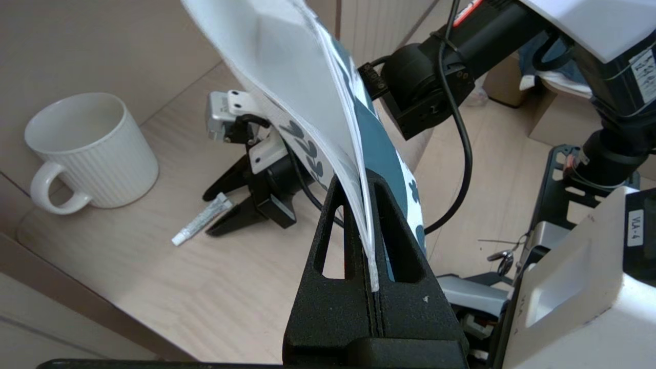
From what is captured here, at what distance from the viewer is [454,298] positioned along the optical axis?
33.17 inches

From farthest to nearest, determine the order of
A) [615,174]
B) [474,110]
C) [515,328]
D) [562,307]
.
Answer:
[474,110] → [615,174] → [515,328] → [562,307]

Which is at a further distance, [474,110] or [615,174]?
[474,110]

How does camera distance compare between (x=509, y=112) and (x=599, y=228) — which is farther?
(x=509, y=112)

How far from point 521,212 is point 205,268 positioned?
125.6 centimetres

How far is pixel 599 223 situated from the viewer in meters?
0.34

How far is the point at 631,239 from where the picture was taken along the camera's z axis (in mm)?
280

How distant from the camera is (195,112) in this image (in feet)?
1.56

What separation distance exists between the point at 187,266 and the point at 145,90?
282 millimetres

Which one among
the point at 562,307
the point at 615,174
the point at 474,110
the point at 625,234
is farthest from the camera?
the point at 474,110

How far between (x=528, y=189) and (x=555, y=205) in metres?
0.85

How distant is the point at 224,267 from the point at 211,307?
0.135 ft

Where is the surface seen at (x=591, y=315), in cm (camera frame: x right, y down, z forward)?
(23.1, 11.1, 28.6)

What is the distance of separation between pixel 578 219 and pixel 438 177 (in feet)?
2.50

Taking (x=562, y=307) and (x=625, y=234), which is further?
(x=562, y=307)

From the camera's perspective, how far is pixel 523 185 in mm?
1325

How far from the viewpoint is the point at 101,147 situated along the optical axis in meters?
0.33

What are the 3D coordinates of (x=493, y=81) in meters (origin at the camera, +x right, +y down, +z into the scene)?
(0.758, -0.478, 1.502)

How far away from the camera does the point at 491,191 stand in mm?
1298

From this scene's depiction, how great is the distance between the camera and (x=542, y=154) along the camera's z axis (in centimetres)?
143.1

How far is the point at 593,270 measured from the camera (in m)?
0.31

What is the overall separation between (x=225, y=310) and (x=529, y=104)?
5.676 feet

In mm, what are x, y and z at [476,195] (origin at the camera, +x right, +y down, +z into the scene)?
(582, 30, 1285)
